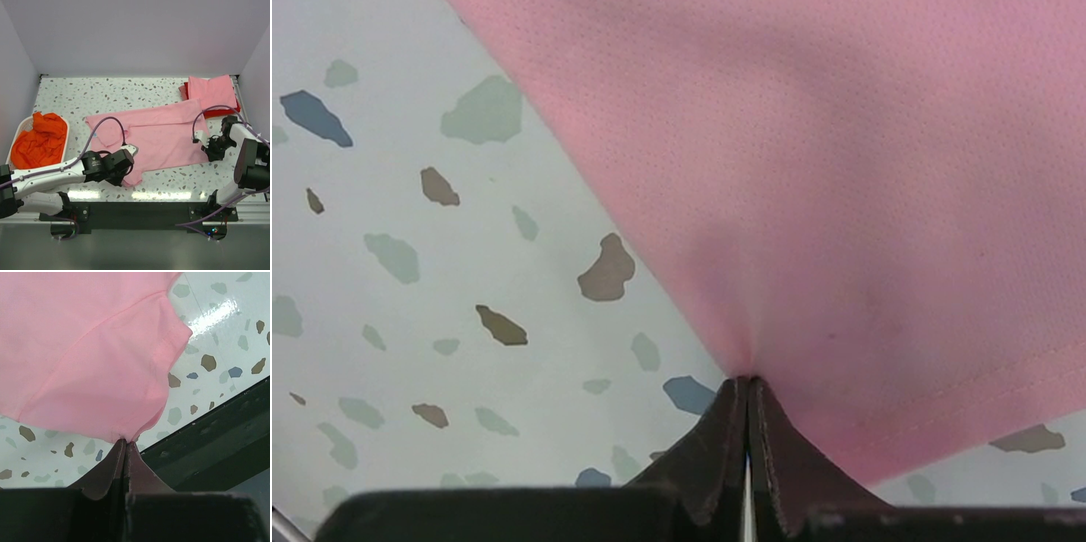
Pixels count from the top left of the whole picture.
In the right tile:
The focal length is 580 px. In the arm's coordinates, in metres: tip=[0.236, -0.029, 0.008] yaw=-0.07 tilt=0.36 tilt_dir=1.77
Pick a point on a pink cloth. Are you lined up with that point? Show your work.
Pink cloth: pixel (887, 184)
Spot straight below the gripper: (747, 389)
Gap right in the image ≈ 0.029 m
Gap up in the image ≈ 0.056 m
Image right, in the arm's axes = (cos(yaw), sin(yaw)) = (cos(-0.07), sin(-0.07)) = (0.998, -0.070)
Image up, in the arm's axes = (-sin(yaw), cos(yaw)) = (0.070, 0.998)
Move = gap right × image right + gap up × image up = 0.029 × (0.998, -0.070) + 0.056 × (0.070, 0.998) = (0.033, 0.054) m
New position = tip + move = (0.236, -0.029) + (0.033, 0.054) = (0.269, 0.025) m
Length of the move = √(0.033² + 0.054²) = 0.063 m
Lined up (within 0.02 m)? 0.063 ≥ 0.02, so no
